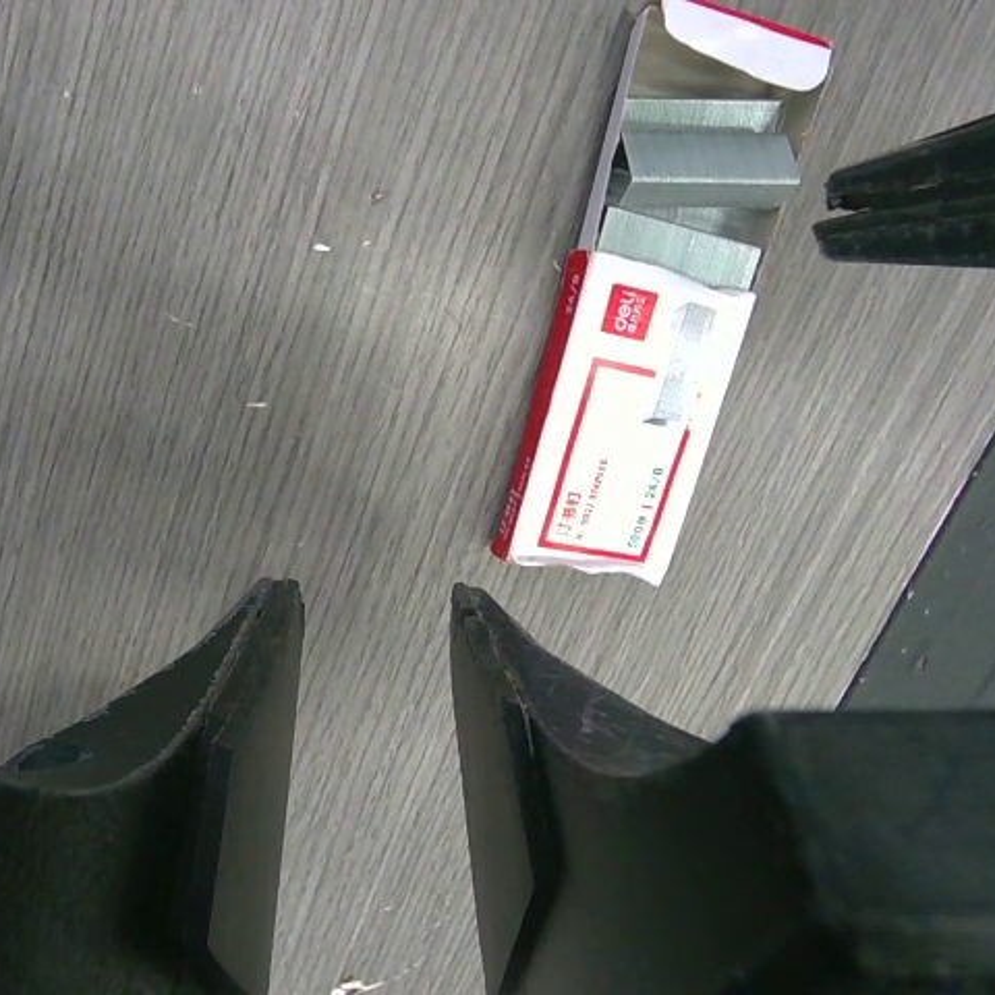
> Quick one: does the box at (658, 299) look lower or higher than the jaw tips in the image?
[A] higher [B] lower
A
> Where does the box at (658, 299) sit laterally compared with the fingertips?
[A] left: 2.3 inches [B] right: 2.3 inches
B
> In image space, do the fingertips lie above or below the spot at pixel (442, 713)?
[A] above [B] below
A
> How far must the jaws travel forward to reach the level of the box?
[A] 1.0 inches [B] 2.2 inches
B
